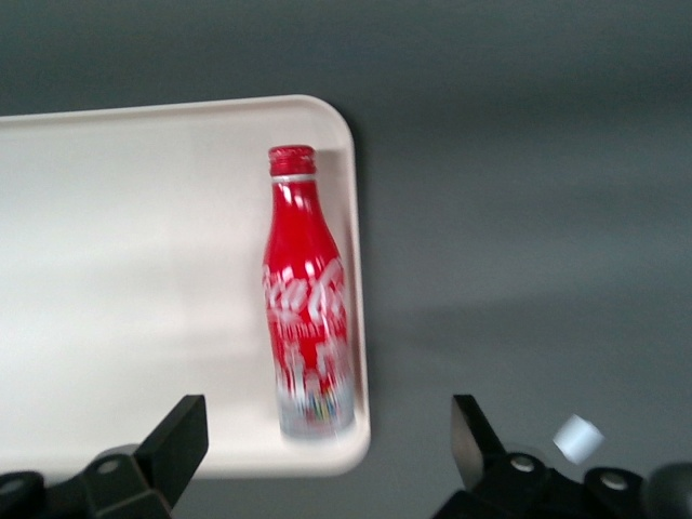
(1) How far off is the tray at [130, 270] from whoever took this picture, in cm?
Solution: The depth is 30.3 centimeters.
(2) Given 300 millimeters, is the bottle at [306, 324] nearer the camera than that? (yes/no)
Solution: yes
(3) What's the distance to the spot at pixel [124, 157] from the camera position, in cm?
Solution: The depth is 28.9 centimeters.
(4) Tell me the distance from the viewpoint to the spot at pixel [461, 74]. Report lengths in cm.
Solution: The spot at pixel [461, 74] sits about 27.1 centimeters away.
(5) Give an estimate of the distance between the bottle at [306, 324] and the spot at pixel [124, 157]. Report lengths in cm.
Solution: About 17.5 centimeters, straight-line.
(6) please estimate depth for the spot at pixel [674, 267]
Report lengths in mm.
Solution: Close to 286 millimeters.
